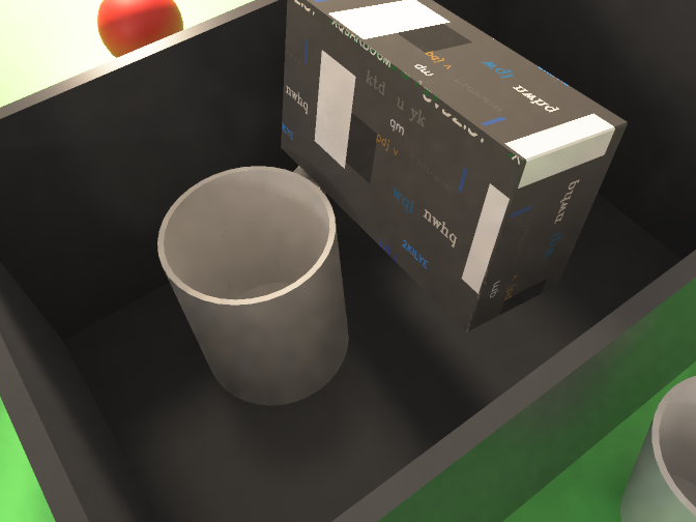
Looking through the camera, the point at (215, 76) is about 0.382 metres away.
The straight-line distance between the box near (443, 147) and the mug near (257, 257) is 0.186 metres.
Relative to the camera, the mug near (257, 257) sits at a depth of 0.438 metres.
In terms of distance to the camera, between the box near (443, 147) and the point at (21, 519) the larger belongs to the point at (21, 519).
